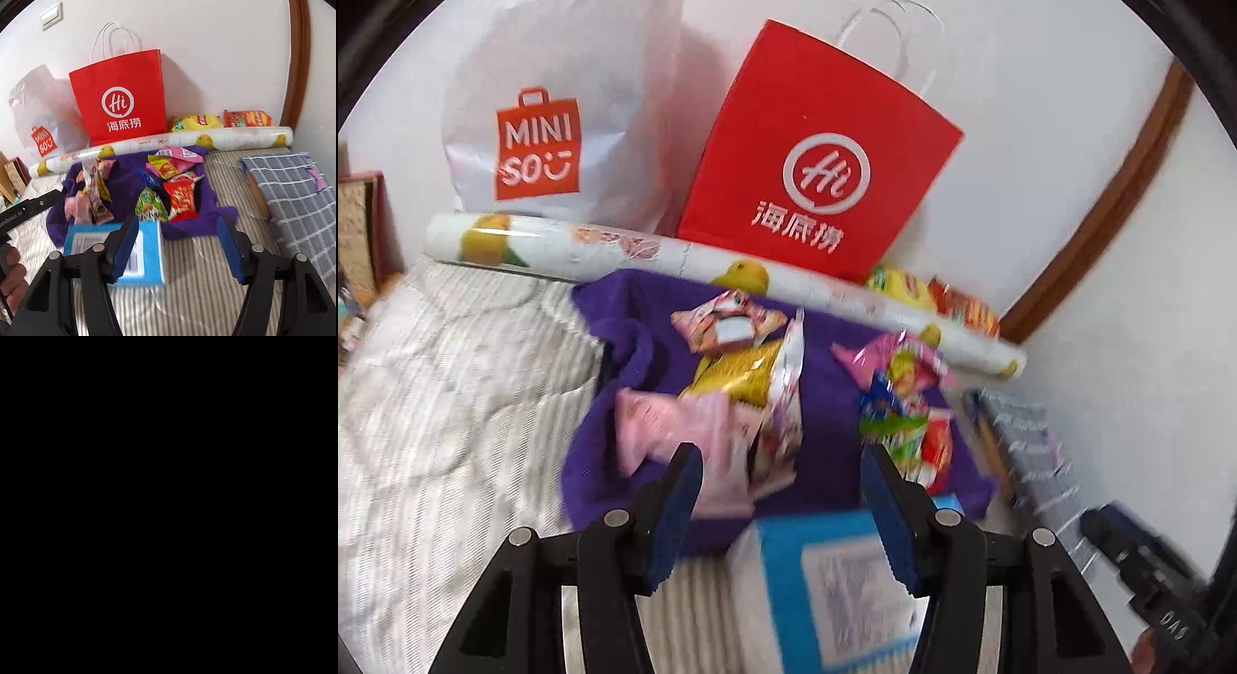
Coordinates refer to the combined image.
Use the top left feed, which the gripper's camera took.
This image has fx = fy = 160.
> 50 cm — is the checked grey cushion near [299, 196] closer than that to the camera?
yes
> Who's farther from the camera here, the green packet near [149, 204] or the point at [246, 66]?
the point at [246, 66]
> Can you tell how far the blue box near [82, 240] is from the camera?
19.4 cm
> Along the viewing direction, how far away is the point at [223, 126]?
45.3 cm
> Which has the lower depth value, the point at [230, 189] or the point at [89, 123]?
the point at [230, 189]
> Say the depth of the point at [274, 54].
34.3 cm
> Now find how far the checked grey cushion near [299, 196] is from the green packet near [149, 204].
30.0 cm
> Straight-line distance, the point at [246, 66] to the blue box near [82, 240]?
60.9 cm
